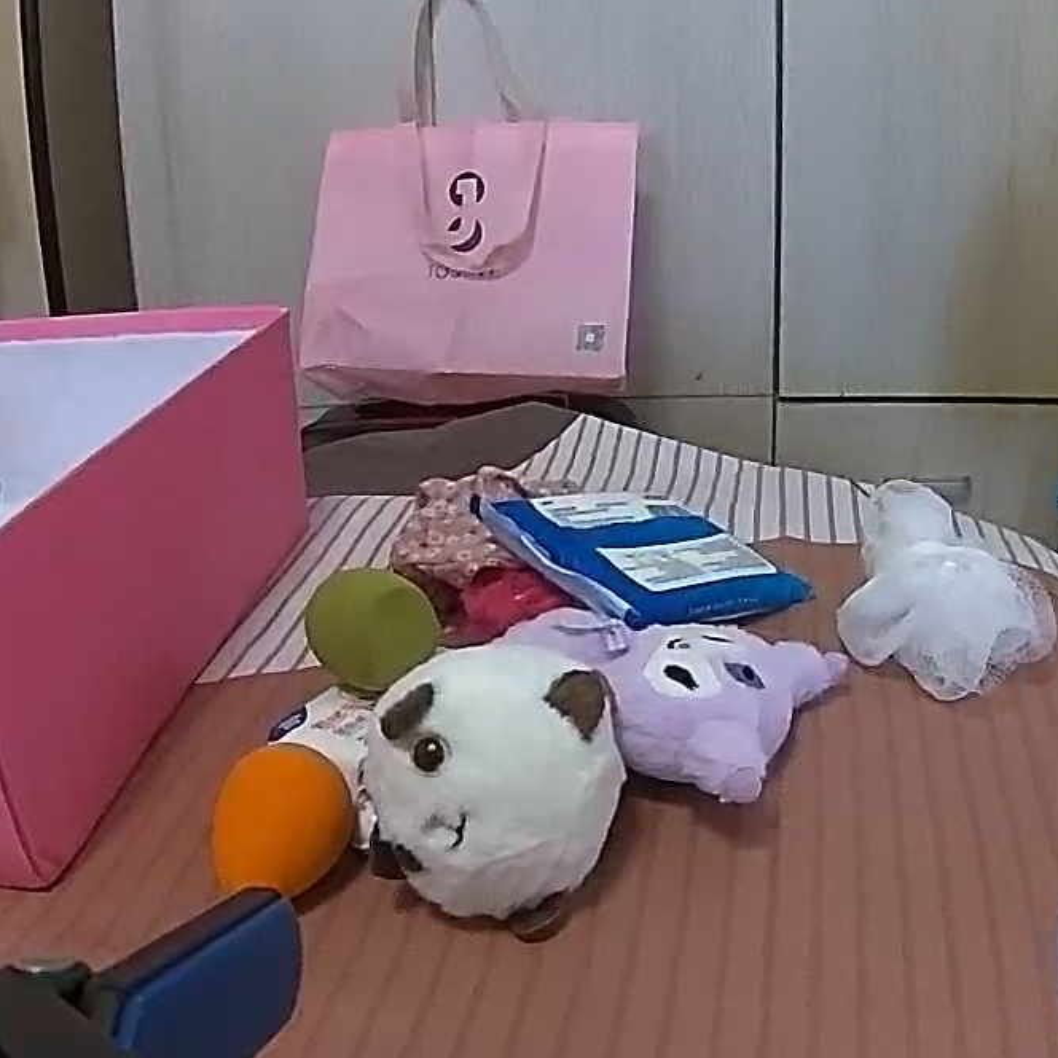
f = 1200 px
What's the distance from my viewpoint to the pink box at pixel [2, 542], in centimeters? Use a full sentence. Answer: From where the picture was taken, the pink box at pixel [2, 542] is about 29.3 cm away.
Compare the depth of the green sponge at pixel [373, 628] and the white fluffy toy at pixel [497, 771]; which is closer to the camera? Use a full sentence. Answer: The green sponge at pixel [373, 628] and the white fluffy toy at pixel [497, 771] differ in depth, and the closer of them is the white fluffy toy.
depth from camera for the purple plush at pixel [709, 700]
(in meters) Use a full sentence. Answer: From where the picture was taken, the purple plush at pixel [709, 700] is about 0.363 m away.
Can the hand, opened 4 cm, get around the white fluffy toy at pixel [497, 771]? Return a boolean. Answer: False
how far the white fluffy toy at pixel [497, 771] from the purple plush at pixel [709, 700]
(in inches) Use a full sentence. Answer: The purple plush at pixel [709, 700] lies at a distance from the white fluffy toy at pixel [497, 771] of about 3.5 in.
